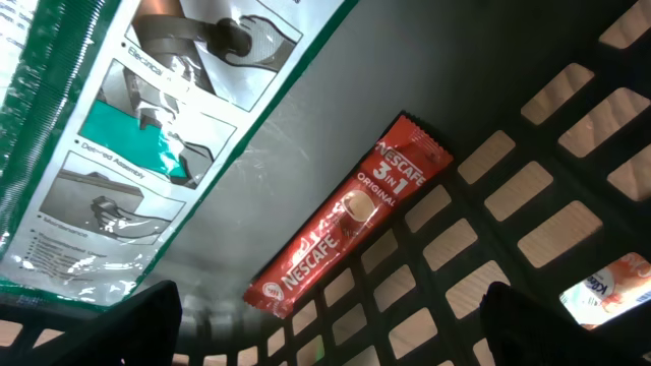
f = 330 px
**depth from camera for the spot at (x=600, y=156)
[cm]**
around 11.3 centimetres

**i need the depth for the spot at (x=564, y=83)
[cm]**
around 13.4 centimetres

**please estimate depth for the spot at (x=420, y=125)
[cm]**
around 16.0 centimetres

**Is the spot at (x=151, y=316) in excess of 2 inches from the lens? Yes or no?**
yes

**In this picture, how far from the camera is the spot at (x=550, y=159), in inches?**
around 5.0 inches

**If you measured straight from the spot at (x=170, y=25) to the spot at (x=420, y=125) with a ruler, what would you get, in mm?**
around 113 millimetres

